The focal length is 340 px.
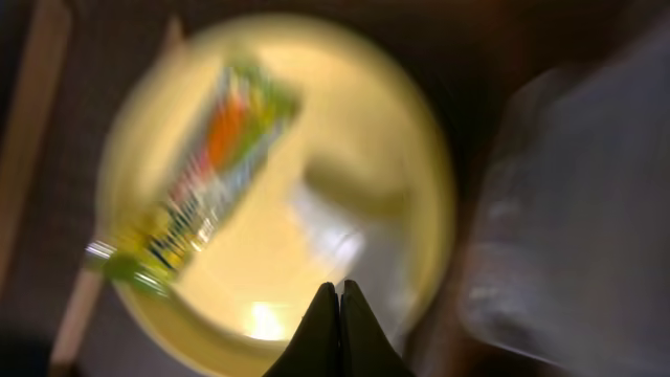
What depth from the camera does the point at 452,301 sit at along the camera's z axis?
0.571 feet

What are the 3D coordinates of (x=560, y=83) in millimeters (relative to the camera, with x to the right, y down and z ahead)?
(114, -52, 168)

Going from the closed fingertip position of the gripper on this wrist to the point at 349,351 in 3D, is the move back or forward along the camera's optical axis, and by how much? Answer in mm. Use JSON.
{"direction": "back", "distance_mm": 34}

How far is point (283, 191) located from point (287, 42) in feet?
0.262

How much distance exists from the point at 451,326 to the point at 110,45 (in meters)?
0.264

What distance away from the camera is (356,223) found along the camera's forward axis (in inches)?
7.16

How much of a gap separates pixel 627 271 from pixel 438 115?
4.55 inches

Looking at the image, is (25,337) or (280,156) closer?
(280,156)

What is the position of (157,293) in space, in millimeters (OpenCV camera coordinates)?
(-101, 62, 195)

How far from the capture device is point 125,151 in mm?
193

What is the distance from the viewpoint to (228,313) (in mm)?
194

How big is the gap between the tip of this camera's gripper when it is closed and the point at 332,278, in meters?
0.090

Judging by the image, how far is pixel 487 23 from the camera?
176mm

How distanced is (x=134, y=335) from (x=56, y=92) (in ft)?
0.542

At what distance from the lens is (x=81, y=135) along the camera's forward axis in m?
0.217

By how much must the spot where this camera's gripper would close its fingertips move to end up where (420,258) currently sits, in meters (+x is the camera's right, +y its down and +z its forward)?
(0.044, 0.000, 0.073)

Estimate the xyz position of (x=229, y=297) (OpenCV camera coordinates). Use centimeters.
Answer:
(-5.8, 6.4, 19.4)

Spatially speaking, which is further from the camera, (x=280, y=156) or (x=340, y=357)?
(x=280, y=156)

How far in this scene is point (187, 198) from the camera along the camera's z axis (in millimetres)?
183

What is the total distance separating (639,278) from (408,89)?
14.0 cm

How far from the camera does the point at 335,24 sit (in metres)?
0.191

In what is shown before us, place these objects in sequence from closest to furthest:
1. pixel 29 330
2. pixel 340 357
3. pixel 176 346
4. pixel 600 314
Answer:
pixel 340 357 → pixel 600 314 → pixel 176 346 → pixel 29 330

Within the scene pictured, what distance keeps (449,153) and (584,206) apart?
68 millimetres

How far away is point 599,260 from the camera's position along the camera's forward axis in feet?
0.526

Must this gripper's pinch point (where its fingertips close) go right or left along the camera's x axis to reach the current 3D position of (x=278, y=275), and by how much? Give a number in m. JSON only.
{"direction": "left", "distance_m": 0.029}

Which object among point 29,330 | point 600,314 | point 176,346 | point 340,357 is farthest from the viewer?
point 29,330
